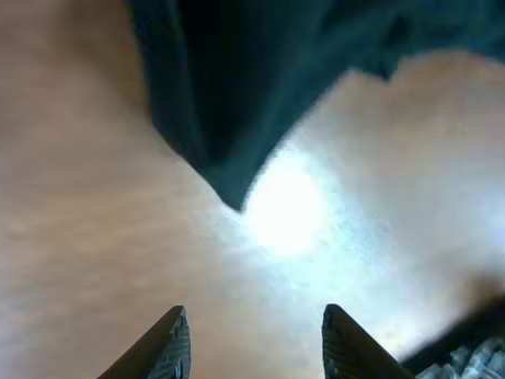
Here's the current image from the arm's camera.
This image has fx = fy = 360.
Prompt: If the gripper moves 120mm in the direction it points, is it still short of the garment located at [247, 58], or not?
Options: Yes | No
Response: No

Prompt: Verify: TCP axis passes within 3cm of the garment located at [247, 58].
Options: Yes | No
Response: No

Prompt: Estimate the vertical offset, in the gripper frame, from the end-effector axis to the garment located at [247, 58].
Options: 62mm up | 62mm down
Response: 62mm up

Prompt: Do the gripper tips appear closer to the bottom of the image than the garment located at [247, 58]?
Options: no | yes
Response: yes

